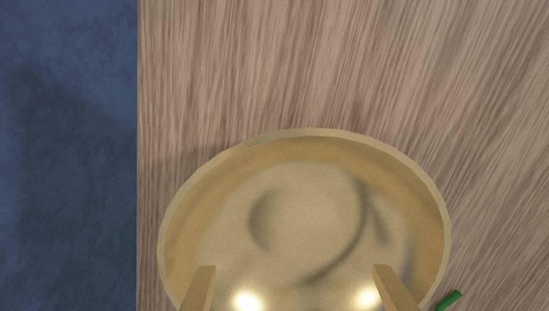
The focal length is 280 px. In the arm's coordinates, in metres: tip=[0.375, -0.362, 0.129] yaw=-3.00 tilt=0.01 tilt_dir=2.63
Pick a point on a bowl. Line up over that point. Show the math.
Bowl: at (305, 224)
Where the gripper would land: (286, 207)
Offset right in the picture: about 0.011 m
Offset up in the picture: about -0.011 m
Picture right, in the arm's axes = (cos(yaw), sin(yaw)) = (cos(-3.00), sin(-3.00)) = (-0.990, -0.141)
Picture up, in the arm's axes = (-sin(yaw), cos(yaw)) = (0.141, -0.990)
Move = offset right * picture right + offset up * picture up = 0.011 * (-0.990, -0.141) + (-0.011) * (0.141, -0.990) = (-0.012, 0.009) m
Target = tip + move = (0.375, -0.362) + (-0.012, 0.009) = (0.363, -0.353) m
Distance to move = sqrt((-0.012)^2 + 0.009^2) = 0.015 m
Lined up to begin with (within 0.02 m)? 0.015 < 0.02, so yes
